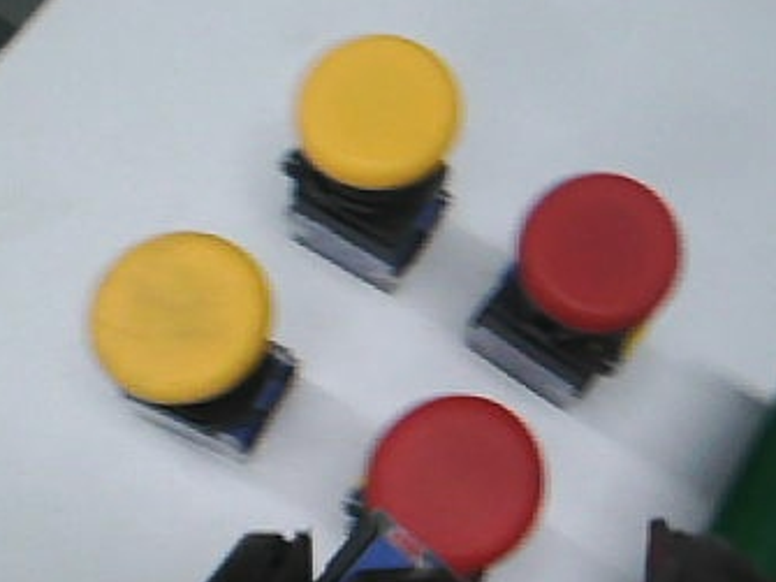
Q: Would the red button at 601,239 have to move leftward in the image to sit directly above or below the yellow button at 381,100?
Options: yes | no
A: yes
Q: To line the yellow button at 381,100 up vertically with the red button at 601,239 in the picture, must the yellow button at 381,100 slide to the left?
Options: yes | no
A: no
